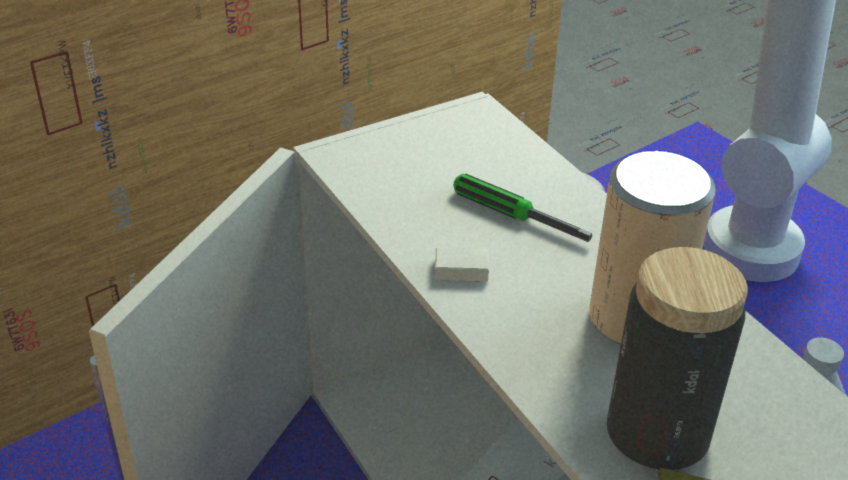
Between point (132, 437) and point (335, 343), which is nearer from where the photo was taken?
point (132, 437)

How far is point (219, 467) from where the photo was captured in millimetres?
956

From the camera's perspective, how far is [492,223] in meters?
0.841

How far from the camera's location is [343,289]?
103.3 cm

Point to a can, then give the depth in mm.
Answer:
(644,226), 669 mm

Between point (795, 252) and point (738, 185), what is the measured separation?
0.115 m

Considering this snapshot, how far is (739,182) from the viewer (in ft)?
3.946

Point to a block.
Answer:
(461, 264)

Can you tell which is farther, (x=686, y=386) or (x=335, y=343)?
(x=335, y=343)

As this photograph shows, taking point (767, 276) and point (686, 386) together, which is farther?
point (767, 276)

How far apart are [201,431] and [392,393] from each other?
246 mm

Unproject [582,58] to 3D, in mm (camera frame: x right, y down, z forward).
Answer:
(472, -541, 3230)

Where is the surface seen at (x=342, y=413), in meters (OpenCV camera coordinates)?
(-0.081, 0.172, 1.075)

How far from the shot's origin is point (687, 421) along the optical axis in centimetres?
62.1

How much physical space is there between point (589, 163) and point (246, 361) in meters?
1.970

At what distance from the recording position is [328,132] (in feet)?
4.967

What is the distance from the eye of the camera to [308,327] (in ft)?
3.411

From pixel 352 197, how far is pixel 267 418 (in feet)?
0.887

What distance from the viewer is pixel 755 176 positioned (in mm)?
1185
